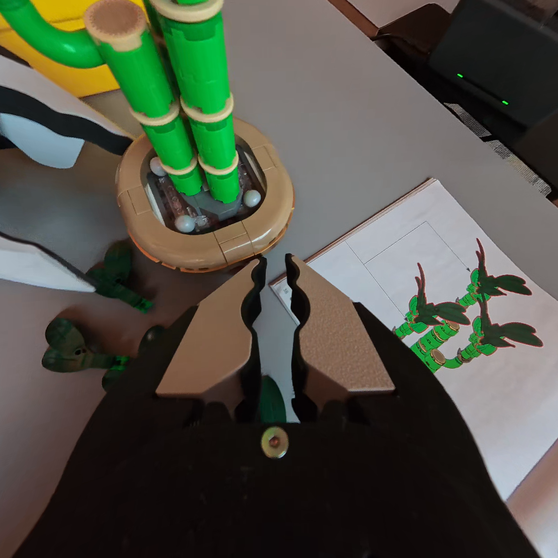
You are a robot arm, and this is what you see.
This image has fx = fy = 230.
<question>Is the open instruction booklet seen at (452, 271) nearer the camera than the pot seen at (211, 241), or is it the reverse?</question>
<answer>pot</answer>
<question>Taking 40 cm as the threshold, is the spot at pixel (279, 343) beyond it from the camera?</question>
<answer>nope</answer>
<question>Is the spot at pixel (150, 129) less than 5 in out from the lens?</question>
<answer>yep</answer>
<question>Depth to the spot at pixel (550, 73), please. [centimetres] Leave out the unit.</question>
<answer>19.8</answer>
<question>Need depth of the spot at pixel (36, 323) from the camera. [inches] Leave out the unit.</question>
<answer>6.0</answer>
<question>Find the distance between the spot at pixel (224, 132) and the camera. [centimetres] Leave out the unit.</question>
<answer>8.6</answer>
